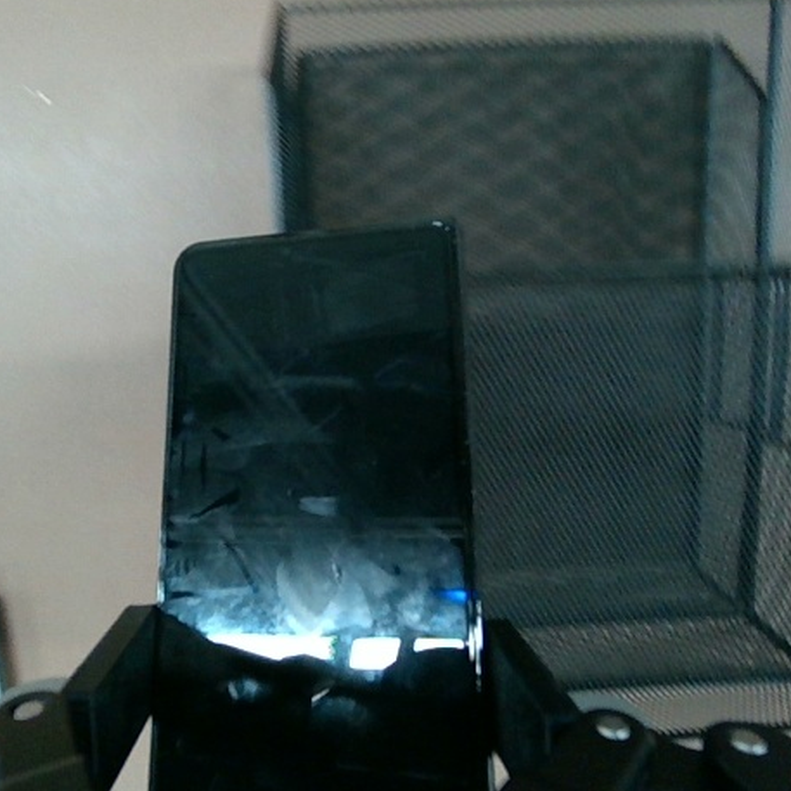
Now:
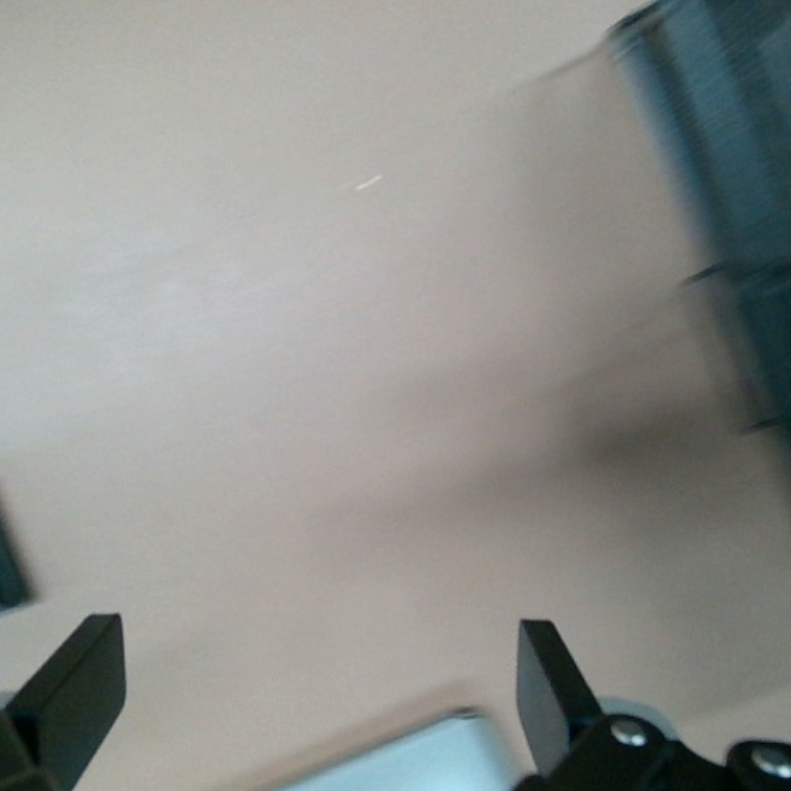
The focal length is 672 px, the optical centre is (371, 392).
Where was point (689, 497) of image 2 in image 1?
hidden
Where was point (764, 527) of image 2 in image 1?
hidden
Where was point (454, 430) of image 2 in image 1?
[48, 344]
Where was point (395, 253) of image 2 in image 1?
[46, 171]
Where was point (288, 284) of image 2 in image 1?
out of view
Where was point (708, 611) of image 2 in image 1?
hidden
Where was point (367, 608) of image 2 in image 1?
out of view
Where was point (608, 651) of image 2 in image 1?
[120, 583]
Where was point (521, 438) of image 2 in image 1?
[103, 374]
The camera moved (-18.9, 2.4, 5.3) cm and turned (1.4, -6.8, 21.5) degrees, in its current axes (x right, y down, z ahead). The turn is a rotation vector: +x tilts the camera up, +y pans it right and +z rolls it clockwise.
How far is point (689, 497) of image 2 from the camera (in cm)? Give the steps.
In image 1: hidden, so can't triangulate
Estimated depth ~ 37.0 cm
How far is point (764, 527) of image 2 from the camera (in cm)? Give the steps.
In image 1: hidden, so can't triangulate
Estimated depth ~ 37.0 cm
